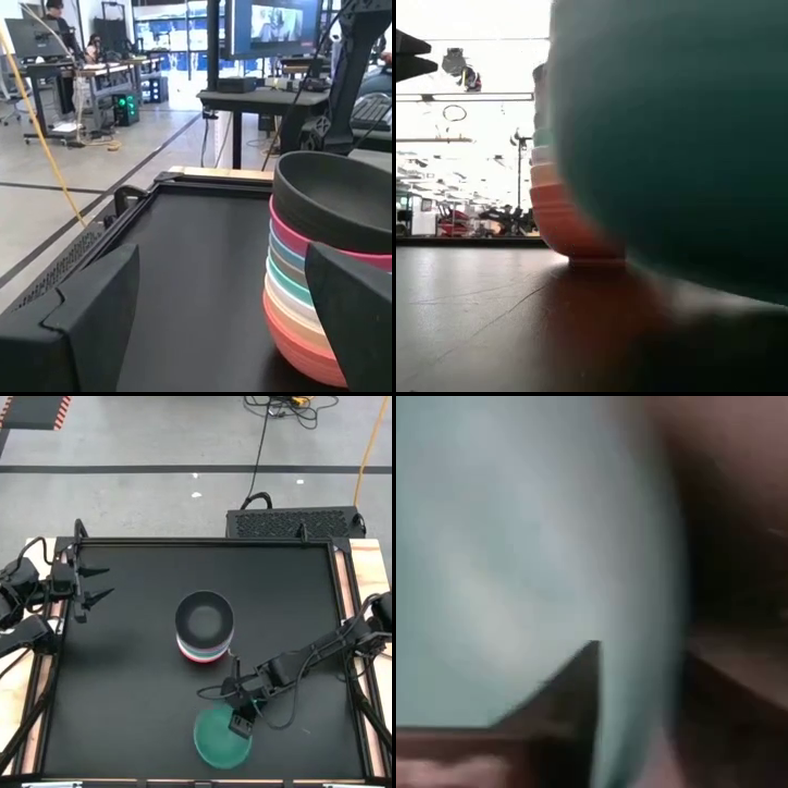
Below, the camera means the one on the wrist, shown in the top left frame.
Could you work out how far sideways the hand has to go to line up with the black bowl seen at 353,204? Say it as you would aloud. Sixteen centimetres right.
